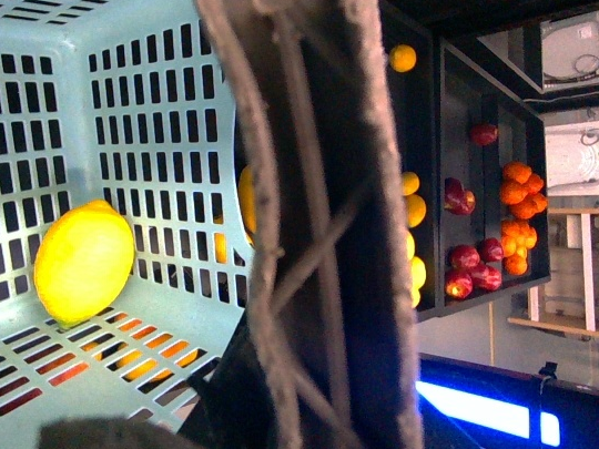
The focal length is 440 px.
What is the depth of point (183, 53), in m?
0.273
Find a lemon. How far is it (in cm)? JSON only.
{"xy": [85, 259], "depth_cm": 29.5}
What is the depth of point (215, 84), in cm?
26.2
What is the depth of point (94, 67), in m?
0.325
